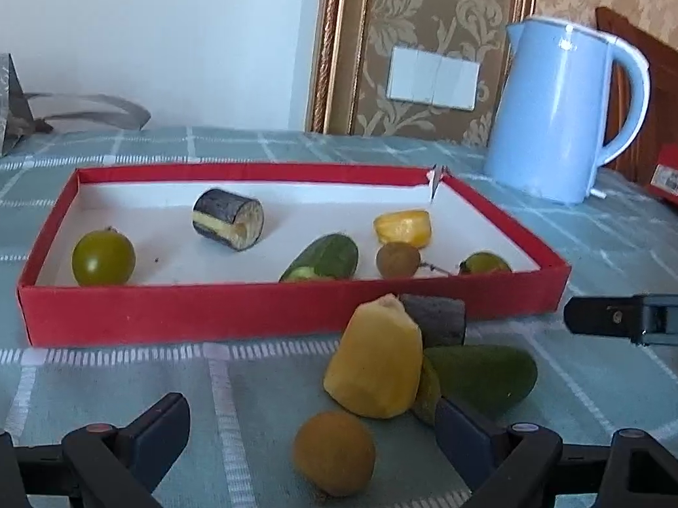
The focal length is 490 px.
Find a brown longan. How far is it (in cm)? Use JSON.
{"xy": [333, 454], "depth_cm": 16.2}
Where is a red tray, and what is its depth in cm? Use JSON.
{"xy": [253, 307], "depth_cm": 22.5}
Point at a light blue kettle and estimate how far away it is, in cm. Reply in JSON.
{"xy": [561, 110], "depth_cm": 52.9}
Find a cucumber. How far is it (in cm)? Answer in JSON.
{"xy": [322, 258], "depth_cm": 25.4}
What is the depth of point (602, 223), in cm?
51.7
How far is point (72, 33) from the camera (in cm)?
65.0
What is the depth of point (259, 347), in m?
0.236
